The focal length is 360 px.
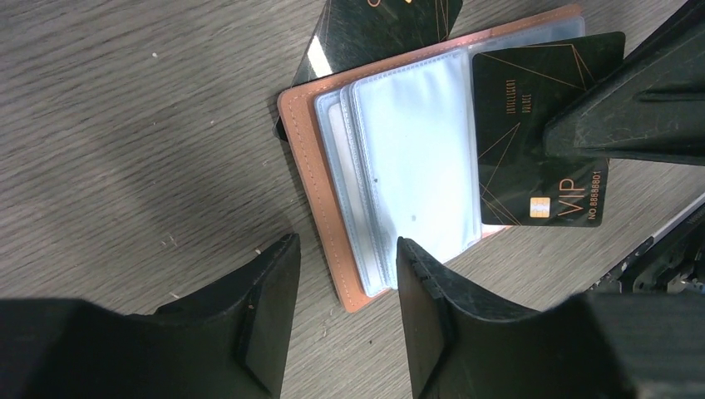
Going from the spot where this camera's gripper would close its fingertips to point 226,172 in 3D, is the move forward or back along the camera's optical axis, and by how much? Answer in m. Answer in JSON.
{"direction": "back", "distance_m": 0.018}

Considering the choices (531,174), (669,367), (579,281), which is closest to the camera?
(669,367)

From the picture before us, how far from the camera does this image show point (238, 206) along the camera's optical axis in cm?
13.7

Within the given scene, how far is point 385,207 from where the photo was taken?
155 mm

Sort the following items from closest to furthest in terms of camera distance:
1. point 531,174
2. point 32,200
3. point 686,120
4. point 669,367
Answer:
point 669,367 < point 32,200 < point 686,120 < point 531,174

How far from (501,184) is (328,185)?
84 mm

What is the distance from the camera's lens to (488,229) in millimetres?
196

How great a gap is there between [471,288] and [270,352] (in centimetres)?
5.6

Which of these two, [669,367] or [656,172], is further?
[656,172]

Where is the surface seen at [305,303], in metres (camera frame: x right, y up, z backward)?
(-0.021, -0.047, -0.164)

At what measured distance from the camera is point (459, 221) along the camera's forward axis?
177 millimetres

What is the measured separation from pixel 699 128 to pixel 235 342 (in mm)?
168

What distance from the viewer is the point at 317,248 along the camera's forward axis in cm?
15.8

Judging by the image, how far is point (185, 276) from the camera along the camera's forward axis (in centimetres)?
13.6

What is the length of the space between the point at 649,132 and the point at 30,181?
0.213 m

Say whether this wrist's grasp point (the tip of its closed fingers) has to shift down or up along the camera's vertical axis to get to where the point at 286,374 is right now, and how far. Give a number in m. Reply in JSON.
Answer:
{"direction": "down", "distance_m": 0.065}

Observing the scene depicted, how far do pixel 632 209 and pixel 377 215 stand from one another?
23.2cm

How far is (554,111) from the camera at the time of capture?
5.98 inches

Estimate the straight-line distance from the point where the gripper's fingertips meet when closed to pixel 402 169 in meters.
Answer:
0.041

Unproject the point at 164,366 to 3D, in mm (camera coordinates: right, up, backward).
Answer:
(-26, -23, -49)

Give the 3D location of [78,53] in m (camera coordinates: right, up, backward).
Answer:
(-0.080, 0.043, -0.103)

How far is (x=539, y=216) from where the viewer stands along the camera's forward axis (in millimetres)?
173

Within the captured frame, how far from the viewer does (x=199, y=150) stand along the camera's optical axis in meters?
0.125

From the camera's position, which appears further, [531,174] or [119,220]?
[531,174]

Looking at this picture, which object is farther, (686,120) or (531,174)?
(531,174)

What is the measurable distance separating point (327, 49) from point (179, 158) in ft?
0.218

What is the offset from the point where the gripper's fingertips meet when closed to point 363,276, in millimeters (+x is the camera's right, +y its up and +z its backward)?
(8, -16, -14)
